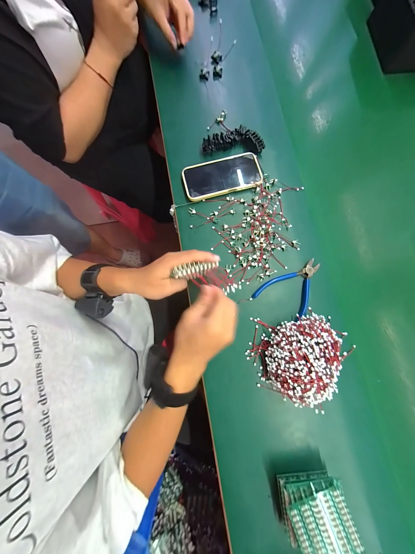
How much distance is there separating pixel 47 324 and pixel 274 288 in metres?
0.378

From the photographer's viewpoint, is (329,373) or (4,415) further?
(329,373)

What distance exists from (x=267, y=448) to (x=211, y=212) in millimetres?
479

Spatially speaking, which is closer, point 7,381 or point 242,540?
point 7,381

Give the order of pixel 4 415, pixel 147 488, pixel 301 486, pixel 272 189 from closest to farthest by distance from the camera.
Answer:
pixel 4 415, pixel 147 488, pixel 301 486, pixel 272 189

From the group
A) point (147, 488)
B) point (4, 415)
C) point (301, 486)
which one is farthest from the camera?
point (301, 486)

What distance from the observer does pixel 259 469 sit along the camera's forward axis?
338mm

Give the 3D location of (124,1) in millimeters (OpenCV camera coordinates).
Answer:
(-162, -538, 353)

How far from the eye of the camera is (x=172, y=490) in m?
0.581

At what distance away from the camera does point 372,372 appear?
1.303 ft

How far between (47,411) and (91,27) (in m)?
0.667

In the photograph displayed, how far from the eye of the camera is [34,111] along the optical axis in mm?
366

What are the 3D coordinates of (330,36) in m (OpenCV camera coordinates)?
(0.501, -0.980, 0.737)

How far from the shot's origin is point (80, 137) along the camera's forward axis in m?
0.460

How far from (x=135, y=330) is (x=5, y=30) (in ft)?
1.920

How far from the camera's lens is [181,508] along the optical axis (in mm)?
603

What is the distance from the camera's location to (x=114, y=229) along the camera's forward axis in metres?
1.175

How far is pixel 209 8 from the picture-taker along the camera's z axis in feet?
1.650

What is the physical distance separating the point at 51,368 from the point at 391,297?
45.87 inches

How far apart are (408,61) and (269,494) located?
3.424 ft

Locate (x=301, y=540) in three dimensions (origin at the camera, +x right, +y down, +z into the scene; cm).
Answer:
(13.8, 38.8, 26.7)

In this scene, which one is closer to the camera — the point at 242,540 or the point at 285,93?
the point at 242,540

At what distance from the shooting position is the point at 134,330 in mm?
467
